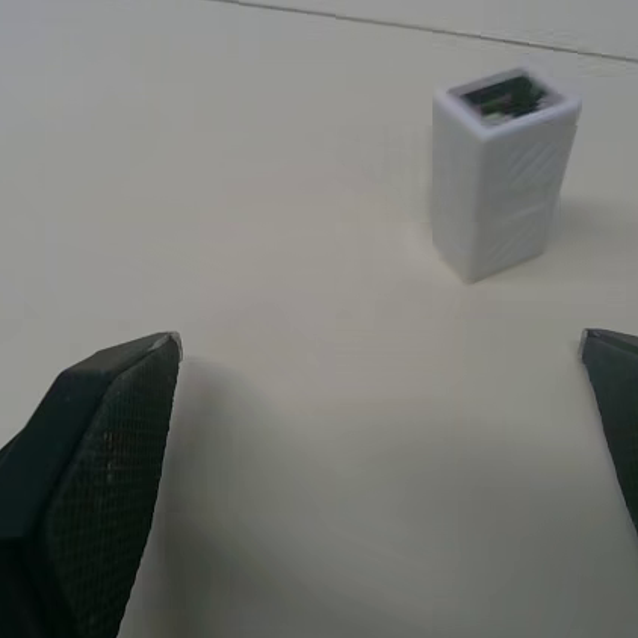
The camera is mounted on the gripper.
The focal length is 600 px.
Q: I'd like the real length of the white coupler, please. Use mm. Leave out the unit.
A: 36
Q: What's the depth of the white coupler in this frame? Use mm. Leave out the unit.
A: 96
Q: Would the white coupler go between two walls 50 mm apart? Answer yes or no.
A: yes
